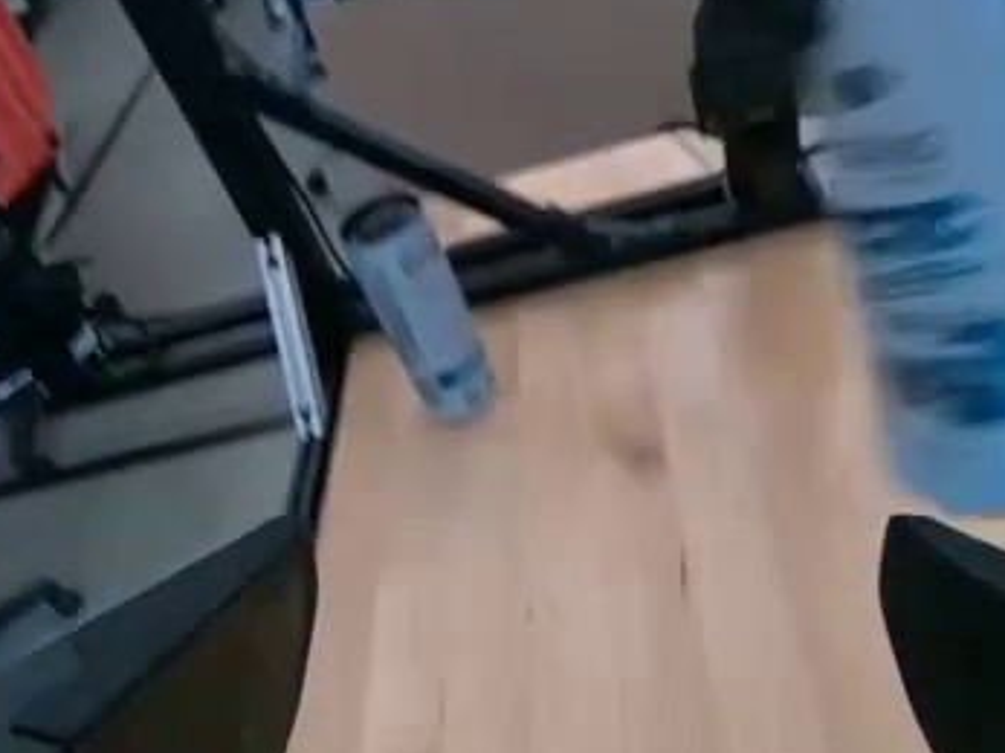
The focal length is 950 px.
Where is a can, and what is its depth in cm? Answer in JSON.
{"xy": [398, 264], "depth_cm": 57.1}
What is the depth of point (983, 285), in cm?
21.7
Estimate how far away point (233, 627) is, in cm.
7.9
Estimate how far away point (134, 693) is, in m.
0.06
